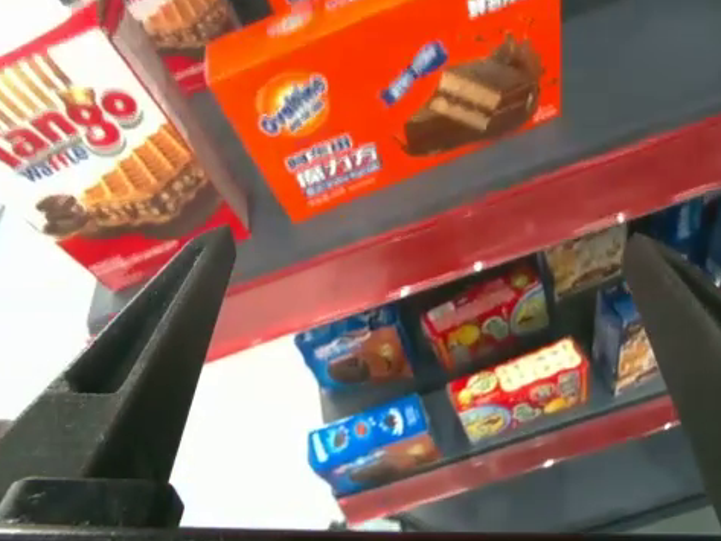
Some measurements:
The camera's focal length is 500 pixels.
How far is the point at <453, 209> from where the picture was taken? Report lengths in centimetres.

Approximately 27 cm.

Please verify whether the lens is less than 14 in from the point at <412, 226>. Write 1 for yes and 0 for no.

1

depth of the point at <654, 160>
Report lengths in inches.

Somewhere near 11 in.

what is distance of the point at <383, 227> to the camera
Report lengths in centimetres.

Close to 28 cm.

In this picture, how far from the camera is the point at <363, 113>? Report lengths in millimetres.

I'd estimate 260 mm.

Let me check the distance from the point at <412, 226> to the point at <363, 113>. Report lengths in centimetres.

About 7 cm.

